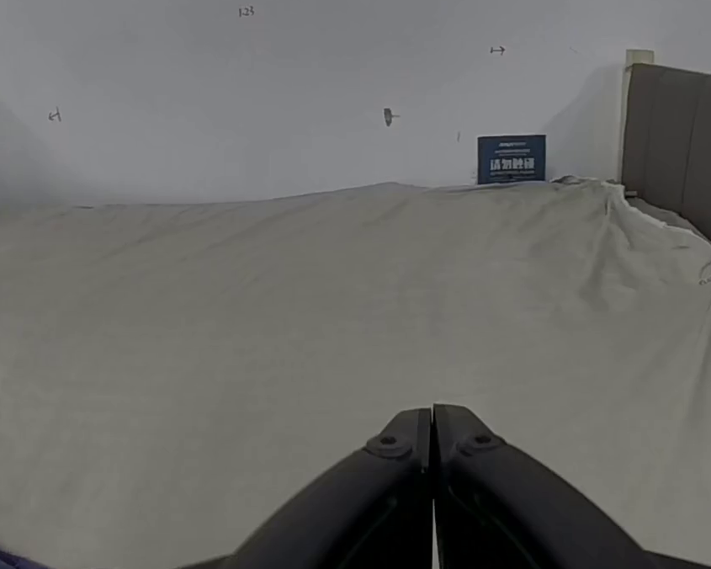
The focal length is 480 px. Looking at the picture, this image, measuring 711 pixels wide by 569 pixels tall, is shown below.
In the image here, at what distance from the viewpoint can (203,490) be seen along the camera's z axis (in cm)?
42.8

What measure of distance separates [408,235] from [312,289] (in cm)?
24.1

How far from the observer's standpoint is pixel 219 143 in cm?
118.3

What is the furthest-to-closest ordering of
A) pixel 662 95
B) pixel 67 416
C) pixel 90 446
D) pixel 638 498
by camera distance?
pixel 662 95 > pixel 67 416 > pixel 90 446 > pixel 638 498

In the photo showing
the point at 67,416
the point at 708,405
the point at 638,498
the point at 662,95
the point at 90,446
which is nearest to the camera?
the point at 638,498

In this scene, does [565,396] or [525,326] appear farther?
[525,326]

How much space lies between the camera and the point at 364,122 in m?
1.12

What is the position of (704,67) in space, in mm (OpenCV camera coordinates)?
(921, -556, 939)

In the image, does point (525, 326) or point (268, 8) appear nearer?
point (525, 326)

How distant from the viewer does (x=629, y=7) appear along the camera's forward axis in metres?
0.90

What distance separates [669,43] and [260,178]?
3.733 ft

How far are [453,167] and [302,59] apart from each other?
46.5 cm

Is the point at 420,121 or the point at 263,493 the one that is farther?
the point at 420,121

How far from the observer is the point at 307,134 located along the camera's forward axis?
3.781 ft

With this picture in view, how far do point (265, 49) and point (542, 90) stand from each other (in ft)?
2.28

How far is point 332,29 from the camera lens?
1023mm

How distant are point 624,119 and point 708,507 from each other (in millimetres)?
930

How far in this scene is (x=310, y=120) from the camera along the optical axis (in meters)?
1.14

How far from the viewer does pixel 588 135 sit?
1077 millimetres

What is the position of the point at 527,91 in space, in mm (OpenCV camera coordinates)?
(416, -469, 1045)

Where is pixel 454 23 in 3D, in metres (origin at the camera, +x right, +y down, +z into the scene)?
(0.220, -0.610, 0.989)

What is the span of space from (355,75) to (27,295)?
862mm

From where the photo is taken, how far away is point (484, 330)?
59.1cm
